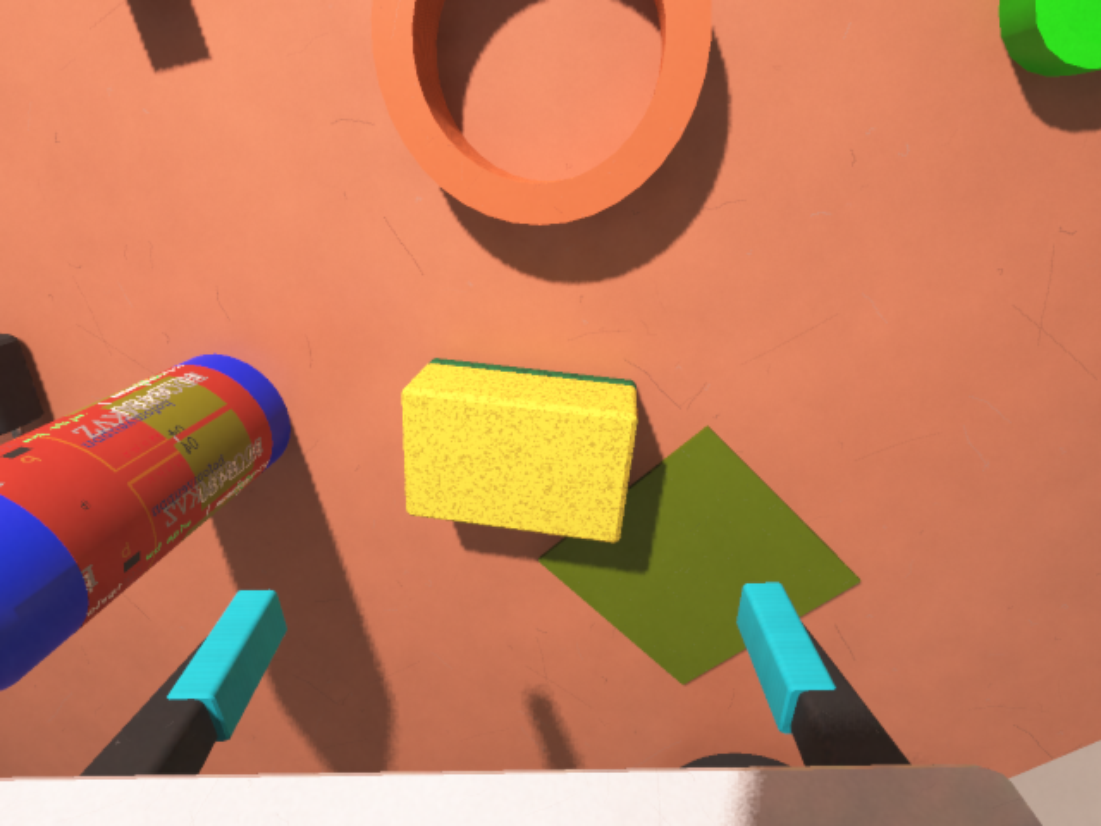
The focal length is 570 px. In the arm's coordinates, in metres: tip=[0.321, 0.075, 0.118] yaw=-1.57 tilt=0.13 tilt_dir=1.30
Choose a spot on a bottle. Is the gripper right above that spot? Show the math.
Bottle: at (123, 493)
Spot straight below the gripper: (551, 451)
Gap right in the picture ~ -0.128 m
Gap up in the picture ~ 0.005 m, ignoring height (the point only appears below the landing spot because of the viewpoint)
Picture right, in the arm's axes = (cos(yaw), sin(yaw)) = (cos(-1.57), sin(-1.57)) = (0.001, -1.000)
Picture up, in the arm's axes = (-sin(yaw), cos(yaw)) = (1.000, 0.001)
Move = gap right * picture right + gap up * picture up = -0.128 * (0.001, -1.000) + 0.005 * (1.000, 0.001) = (0.005, 0.128) m
Goal = tip + move = (0.321, 0.075) + (0.005, 0.128) = (0.326, 0.203) m
Length of the move = sqrt(0.005**2 + 0.128**2) = 0.128 m
Lined up (within 0.02 m)? 0.128 >= 0.02, so no
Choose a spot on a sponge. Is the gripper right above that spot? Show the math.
Sponge: at (518, 448)
Spot straight below the gripper: (551, 451)
Gap right in the picture ~ -0.012 m
Gap up in the picture ~ 0.001 m
Picture right, in the arm's axes = (cos(yaw), sin(yaw)) = (cos(-1.57), sin(-1.57)) = (0.001, -1.000)
Picture up, in the arm's axes = (-sin(yaw), cos(yaw)) = (1.000, 0.001)
Move = gap right * picture right + gap up * picture up = -0.012 * (0.001, -1.000) + 0.001 * (1.000, 0.001) = (0.001, 0.012) m
Goal = tip + move = (0.321, 0.075) + (0.001, 0.012) = (0.322, 0.087) m
Length of the move = sqrt(0.001**2 + 0.012**2) = 0.012 m
Lined up (within 0.02 m)? 0.012 < 0.02, so yes
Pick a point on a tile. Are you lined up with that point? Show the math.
Tile: at (697, 558)
Spot straight below the gripper: (551, 451)
Gap right in the picture ~ 0.063 m
Gap up in the picture ~ -0.069 m
Picture right, in the arm's axes = (cos(yaw), sin(yaw)) = (cos(-1.57), sin(-1.57)) = (0.001, -1.000)
Picture up, in the arm's axes = (-sin(yaw), cos(yaw)) = (1.000, 0.001)
Move = gap right * picture right + gap up * picture up = 0.063 * (0.001, -1.000) + (-0.069) * (1.000, 0.001) = (-0.069, -0.063) m
Goal = tip + move = (0.321, 0.075) + (-0.069, -0.063) = (0.252, 0.012) m
Length of the move = sqrt((-0.069)**2 + (-0.063)**2) = 0.093 m
Lined up (within 0.02 m)? 0.093 >= 0.02, so no
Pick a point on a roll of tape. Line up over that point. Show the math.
Roll of tape: at (511, 198)
Spot straight below the gripper: (551, 451)
Gap right in the picture ~ -0.014 m
Gap up in the picture ~ 0.087 m
Picture right, in the arm's axes = (cos(yaw), sin(yaw)) = (cos(-1.57), sin(-1.57)) = (0.001, -1.000)
Picture up, in the arm's axes = (-sin(yaw), cos(yaw)) = (1.000, 0.001)
Move = gap right * picture right + gap up * picture up = -0.014 * (0.001, -1.000) + 0.087 * (1.000, 0.001) = (0.087, 0.014) m
Goal = tip + move = (0.321, 0.075) + (0.087, 0.014) = (0.408, 0.089) m
Length of the move = sqrt(0.087**2 + 0.014**2) = 0.088 m
Lined up to begin with (within 0.02 m)? 0.088 >= 0.02, so no
